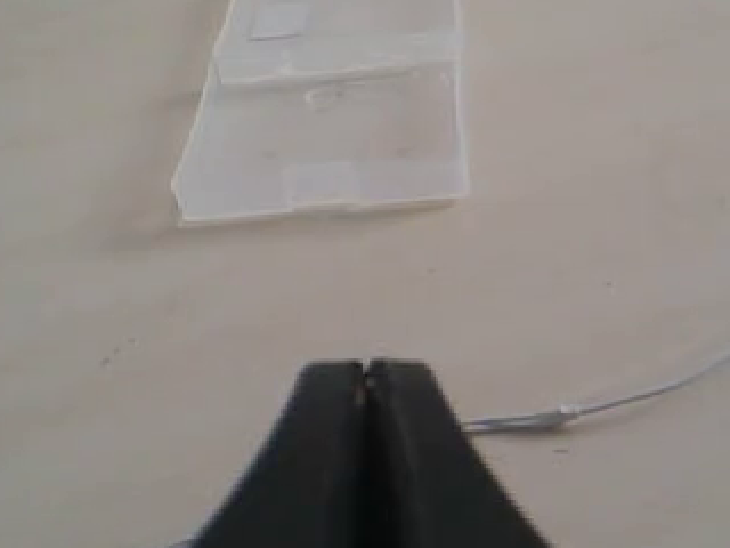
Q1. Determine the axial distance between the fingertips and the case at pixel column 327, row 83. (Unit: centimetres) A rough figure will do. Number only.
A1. 36

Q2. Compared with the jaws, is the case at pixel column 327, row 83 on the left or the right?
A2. left

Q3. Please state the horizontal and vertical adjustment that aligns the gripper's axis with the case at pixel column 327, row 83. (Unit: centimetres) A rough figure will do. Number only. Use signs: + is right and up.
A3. (-2, -7)

